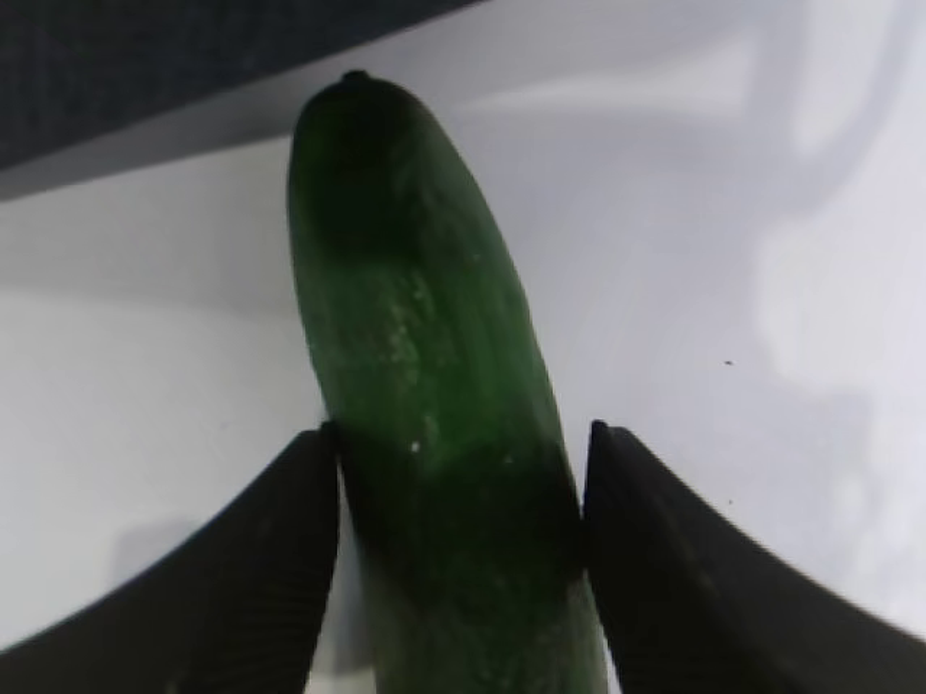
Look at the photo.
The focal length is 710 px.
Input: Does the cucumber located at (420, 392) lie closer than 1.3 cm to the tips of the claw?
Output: no
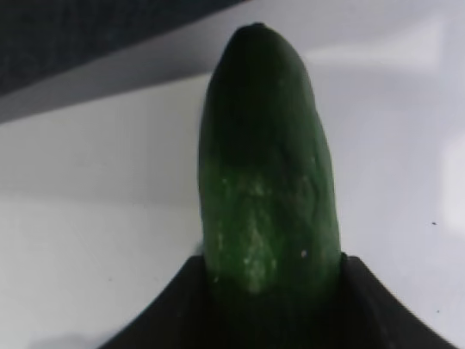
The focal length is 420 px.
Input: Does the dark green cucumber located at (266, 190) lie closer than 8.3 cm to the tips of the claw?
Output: yes
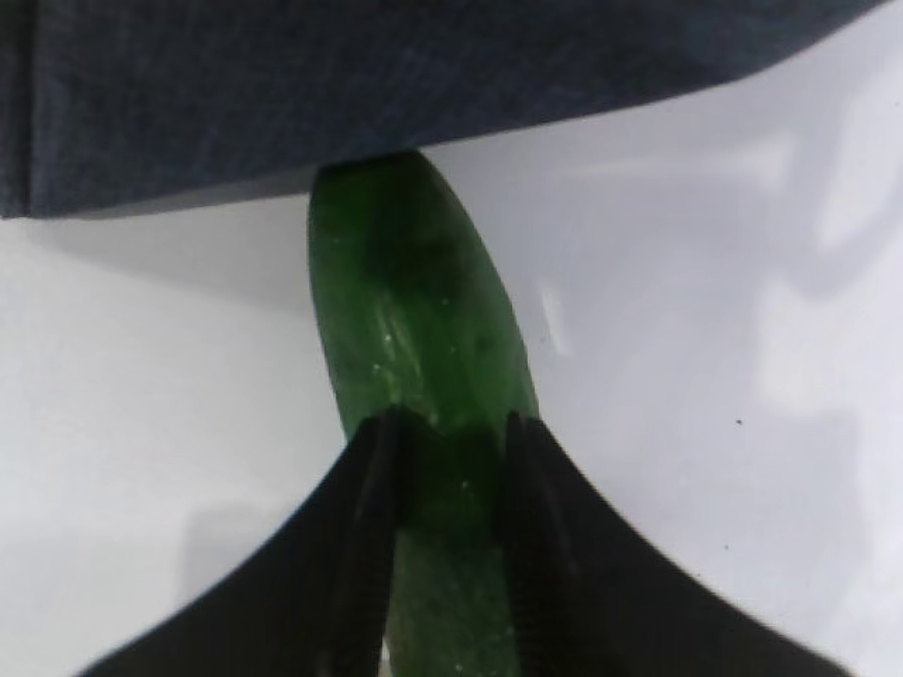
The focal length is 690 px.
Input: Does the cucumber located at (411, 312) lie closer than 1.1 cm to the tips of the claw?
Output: no
